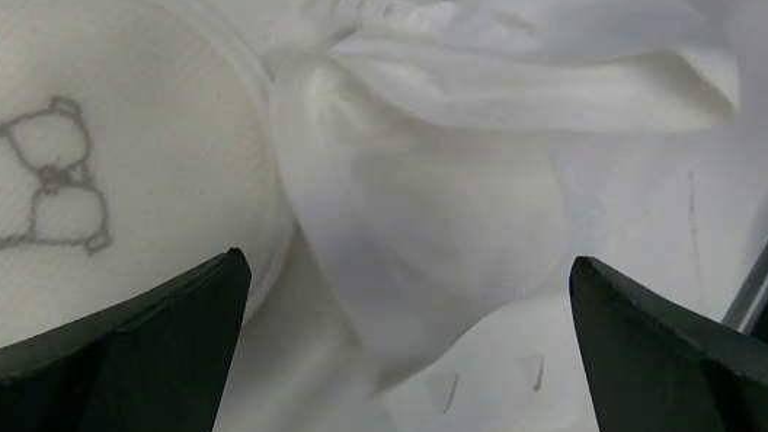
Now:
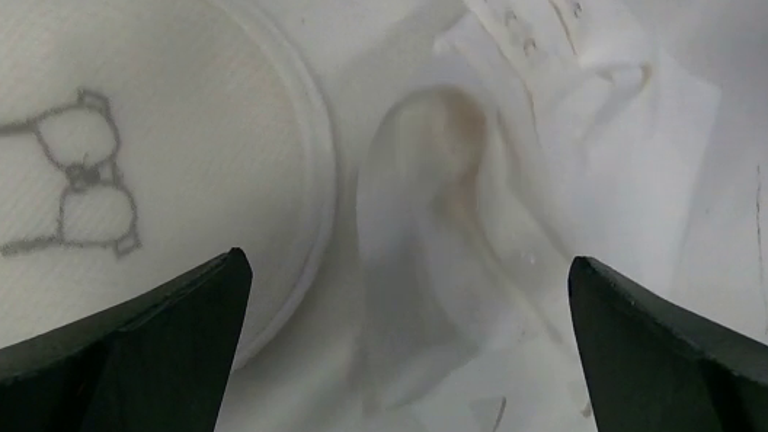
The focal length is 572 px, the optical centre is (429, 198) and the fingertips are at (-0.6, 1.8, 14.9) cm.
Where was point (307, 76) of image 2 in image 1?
[270, 86]
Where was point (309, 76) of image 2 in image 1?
[272, 85]
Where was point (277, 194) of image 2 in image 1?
[243, 193]
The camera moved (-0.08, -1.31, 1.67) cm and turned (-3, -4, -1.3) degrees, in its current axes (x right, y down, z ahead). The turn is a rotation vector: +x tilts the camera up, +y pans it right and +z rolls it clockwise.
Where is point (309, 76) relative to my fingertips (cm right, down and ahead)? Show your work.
In image 1: (272, 85)
Lens distortion: small
With the camera's turn undone = (272, 85) rotated by (3, 4, 1.3) degrees = (316, 53)
Parallax in y = 53 - 76 = -23 px
Pixels from centre = 53 - 198 = -145 px
Depth = (focal length * move down - pixels from centre * move ahead) / parallax = (572 * (-1.31) - (-145) * 1.67) / (-23) = (-749.32 - (-242.15)) / (-23) = -507.17 / (-23) = 22.1 cm
Right of the camera = (x - centre x) * depth / focal length = (309 - 429) * 22.1 / 572 = -4.6 cm
Down from the camera = (y - centre y) * depth / focal length = (76 - 198) * 22.1 / 572 = -4.7 cm
Offset = (right, down, depth) - fingertips = (-4.6, -4.7, 22.1) - (-0.6, 1.8, 14.9) = (-4.0, -6.5, 7.2) cm
If I closed now, would that point be between the fingertips? no
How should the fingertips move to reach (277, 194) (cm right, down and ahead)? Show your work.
In image 1: (243, 193)
Lens distortion: small
With the camera's turn undone = (243, 193) rotated by (3, 4, 1.3) degrees = (286, 160)
Parallax in y = 160 - 194 = -34 px
Pixels from centre = 160 - 198 = -38 px
Depth = (focal length * move down - pixels from centre * move ahead) / parallax = (572 * (-1.31) - (-38) * 1.67) / (-34) = (-749.32 - (-63.46)) / (-34) = -685.86 / (-34) = 20.2 cm
Right of the camera = (x - centre x) * depth / focal length = (277 - 429) * 20.2 / 572 = -5.4 cm
Down from the camera = (y - centre y) * depth / focal length = (194 - 198) * 20.2 / 572 = -0.1 cm
Offset = (right, down, depth) - fingertips = (-5.4, -0.1, 20.2) - (-0.6, 1.8, 14.9) = (-4.8, -1.9, 5.3) cm
If I closed now, would that point be between the fingertips? no
